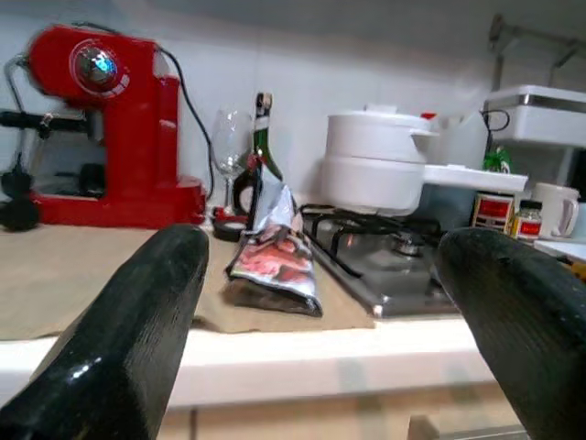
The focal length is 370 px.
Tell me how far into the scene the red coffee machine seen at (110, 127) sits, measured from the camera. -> about 56cm
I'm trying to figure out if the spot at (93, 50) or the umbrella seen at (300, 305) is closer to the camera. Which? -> I'd need a view that shows the umbrella, and this one doesn't.
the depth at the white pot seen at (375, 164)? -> about 63cm
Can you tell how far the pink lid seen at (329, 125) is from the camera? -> No pink lid in view, so I can't say.
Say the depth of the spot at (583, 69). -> about 98cm
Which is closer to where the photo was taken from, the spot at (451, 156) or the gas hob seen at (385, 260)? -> the gas hob seen at (385, 260)
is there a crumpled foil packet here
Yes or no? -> yes
